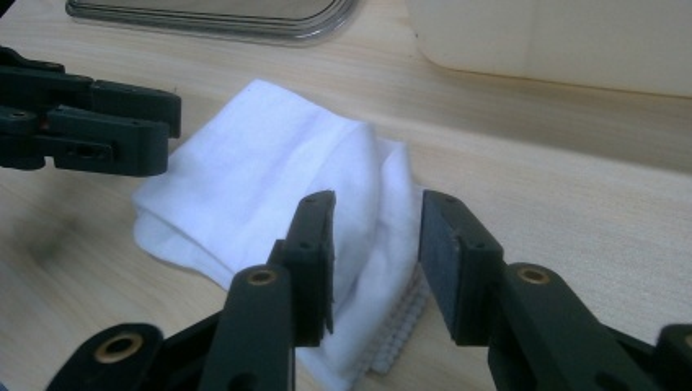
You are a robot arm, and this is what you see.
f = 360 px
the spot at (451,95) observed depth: 16.6 centimetres
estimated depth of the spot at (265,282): 6.6 centimetres
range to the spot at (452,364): 12.5 centimetres
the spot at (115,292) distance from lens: 18.5 centimetres
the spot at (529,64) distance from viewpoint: 14.3 centimetres
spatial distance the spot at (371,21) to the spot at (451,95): 7.1 centimetres
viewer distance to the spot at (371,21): 20.1 centimetres
